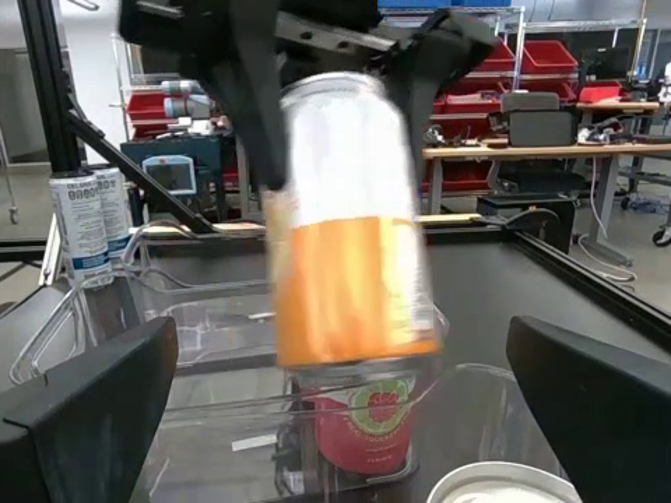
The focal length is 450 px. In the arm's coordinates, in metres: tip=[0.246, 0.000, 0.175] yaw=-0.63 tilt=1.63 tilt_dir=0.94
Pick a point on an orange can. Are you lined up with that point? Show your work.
Orange can: at (350, 277)
Spot straight below the gripper: below the picture
Error right in the picture ≈ 0.007 m
Error up in the picture ≈ 0.052 m
Picture right, in the arm's axes = (cos(yaw), sin(yaw)) = (cos(-0.63), sin(-0.63)) = (0.808, -0.589)
Picture up, in the arm's axes = (-sin(yaw), cos(yaw)) = (0.589, 0.808)
Move = error right · picture right + error up · picture up = 0.007 · (0.808, -0.589) + 0.052 · (0.589, 0.808) = (0.036, 0.038) m
New position = tip + move = (0.246, 0.000) + (0.036, 0.038) = (0.282, 0.038) m
Length of the move = √(0.036² + 0.038²) = 0.052 m
Lined up (within 0.02 m)? 0.052 ≥ 0.02, so no
